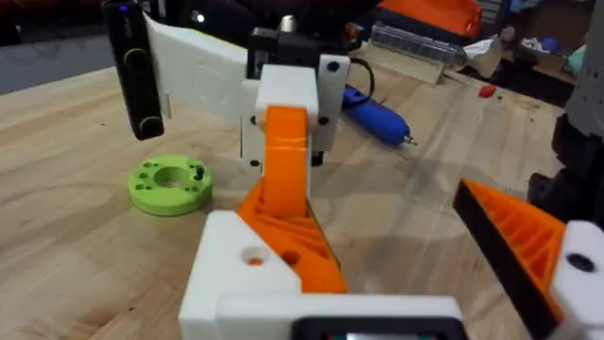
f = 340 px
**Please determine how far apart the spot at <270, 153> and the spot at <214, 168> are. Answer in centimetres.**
30

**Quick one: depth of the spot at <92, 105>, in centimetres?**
51

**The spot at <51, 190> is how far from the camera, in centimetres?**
37

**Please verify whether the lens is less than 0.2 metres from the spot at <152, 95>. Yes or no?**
No

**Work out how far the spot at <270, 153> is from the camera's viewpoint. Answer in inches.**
6

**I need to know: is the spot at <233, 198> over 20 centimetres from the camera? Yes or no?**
Yes

